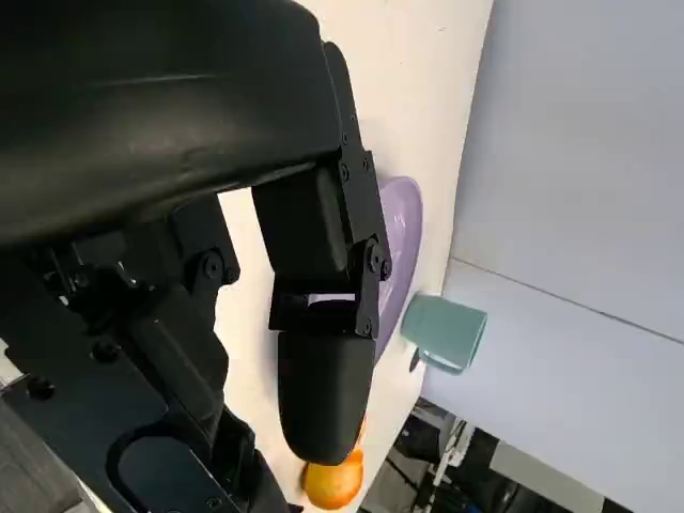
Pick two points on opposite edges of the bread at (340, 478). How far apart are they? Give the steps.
Actual span ≈ 6.1 cm
Edge pixels: (304, 493), (363, 469)
Span in the image = sqrt((363 - 304)^2 + (493 - 469)^2) = 64 px
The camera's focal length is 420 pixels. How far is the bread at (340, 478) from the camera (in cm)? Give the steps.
Depth = focal length * actual span / span in the image = 420 * 6.1 / 64 = 40.0 cm
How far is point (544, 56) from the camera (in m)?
0.460
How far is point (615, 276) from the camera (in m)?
0.535
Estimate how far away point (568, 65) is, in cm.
45.2
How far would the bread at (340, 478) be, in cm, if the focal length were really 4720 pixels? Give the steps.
Depth = focal length * actual span / span in the image = 4720 * 6.1 / 64 = 449.9 cm
